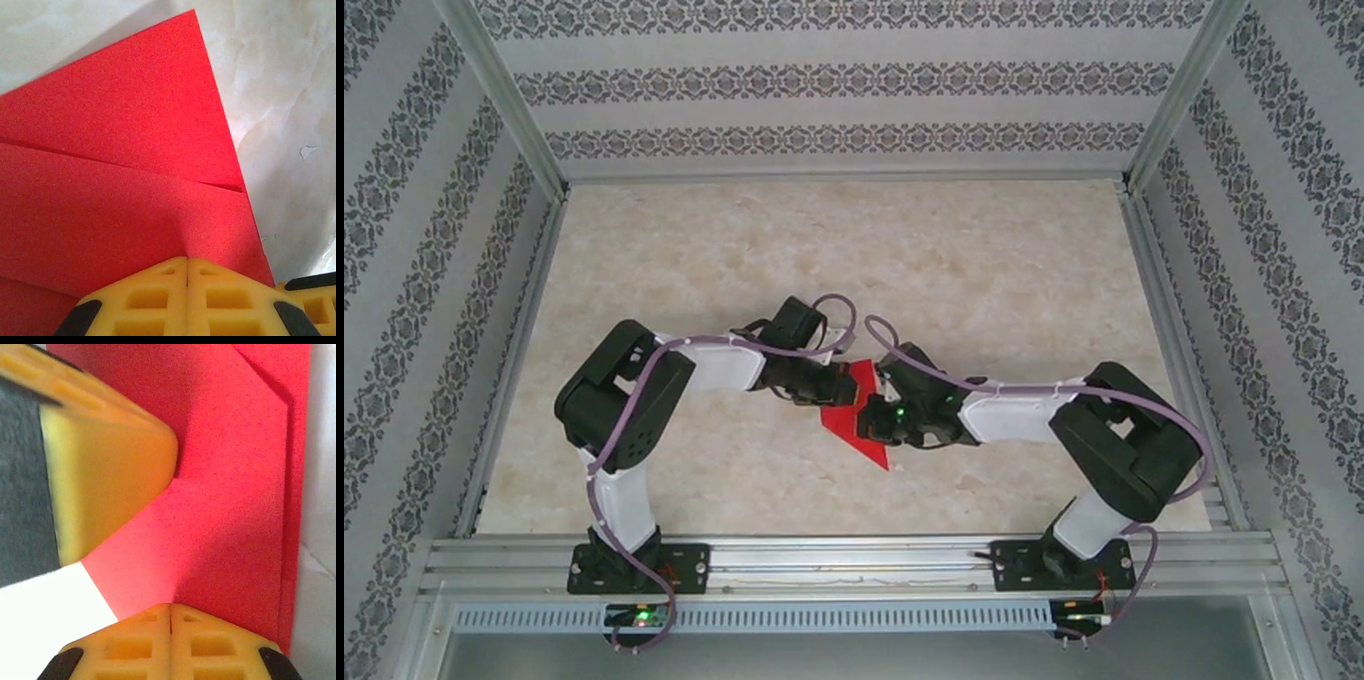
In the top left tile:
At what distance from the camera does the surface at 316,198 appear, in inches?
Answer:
5.9
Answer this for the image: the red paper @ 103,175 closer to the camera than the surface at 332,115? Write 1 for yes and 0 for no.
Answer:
1
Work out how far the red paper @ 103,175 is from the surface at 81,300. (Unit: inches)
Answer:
1.2
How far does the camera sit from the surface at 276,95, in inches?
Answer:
4.4
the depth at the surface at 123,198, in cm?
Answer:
7.4
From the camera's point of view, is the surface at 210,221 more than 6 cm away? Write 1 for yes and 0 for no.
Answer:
1
